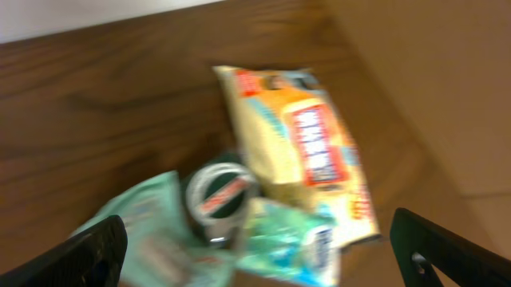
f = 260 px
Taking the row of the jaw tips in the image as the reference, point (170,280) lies below it.
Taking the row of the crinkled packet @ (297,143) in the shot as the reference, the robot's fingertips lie below it.
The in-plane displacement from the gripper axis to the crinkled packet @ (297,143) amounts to 4.2cm right and 3.3cm down.
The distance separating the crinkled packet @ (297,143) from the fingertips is 16.4cm.
